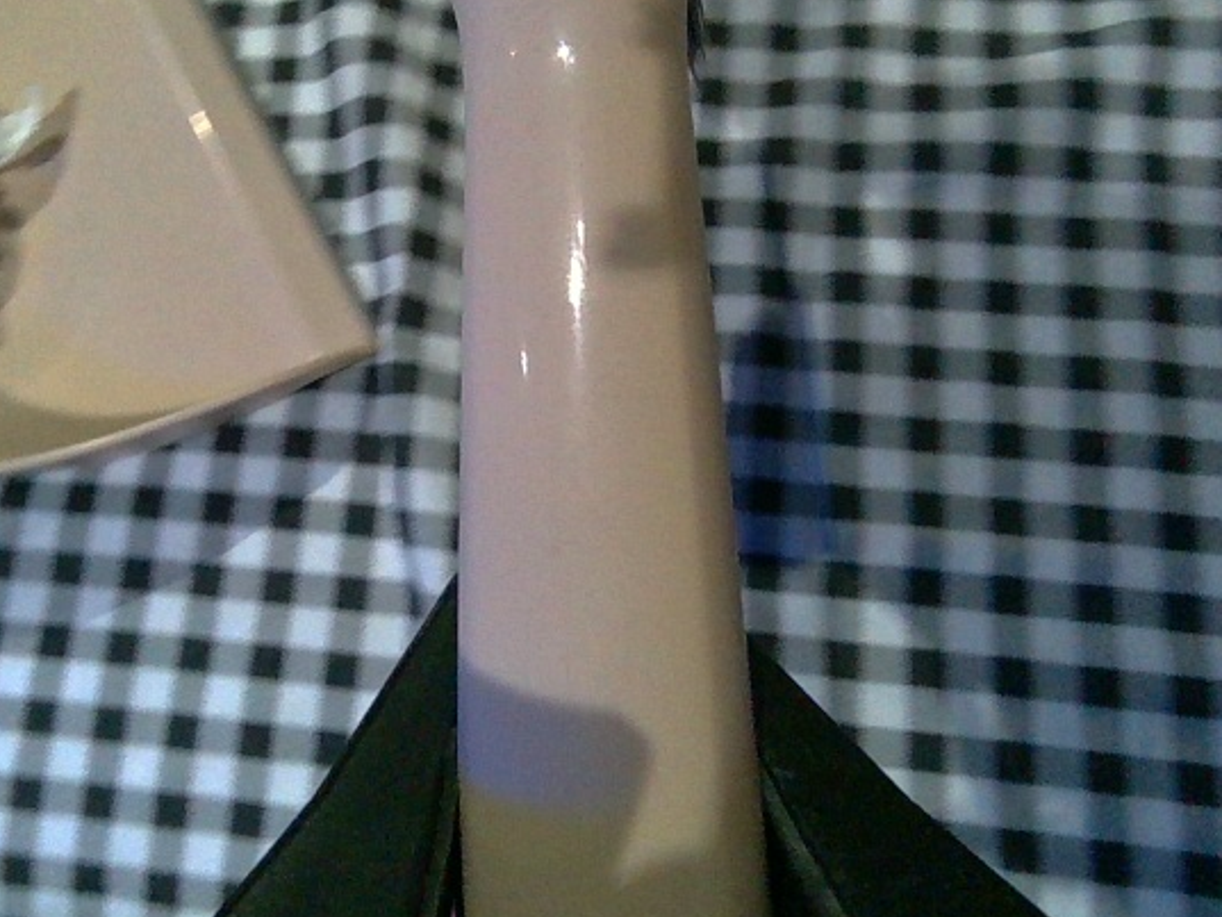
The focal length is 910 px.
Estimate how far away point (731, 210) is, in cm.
25.8
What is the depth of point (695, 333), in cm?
8.2
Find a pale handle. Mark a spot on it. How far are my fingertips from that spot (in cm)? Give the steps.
Where the fingertips would meet: pixel (563, 597), depth ≈ 10.0 cm
Pale handle: pixel (599, 406), depth ≈ 7.7 cm
Ahead = object depth - fingertip depth = 7.7 - 10.0 = -2.3 cm
Right of the fingertips ≈ 0.1 cm
Down from the fingertips ≈ -2.1 cm
Distance = sqrt(ahead^2 + right^2 + down^2) = sqrt((-2.3)^2 + 0.1^2 + (-2.1)^2) = 3.1 cm
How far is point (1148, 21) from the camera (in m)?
0.26
